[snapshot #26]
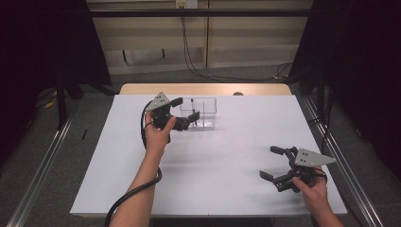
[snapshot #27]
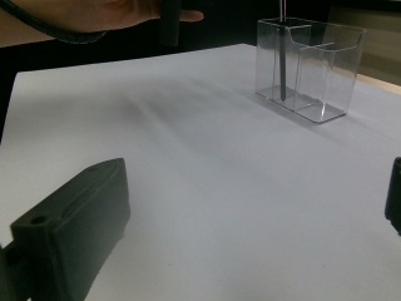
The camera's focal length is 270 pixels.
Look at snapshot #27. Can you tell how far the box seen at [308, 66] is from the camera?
About 302 mm.
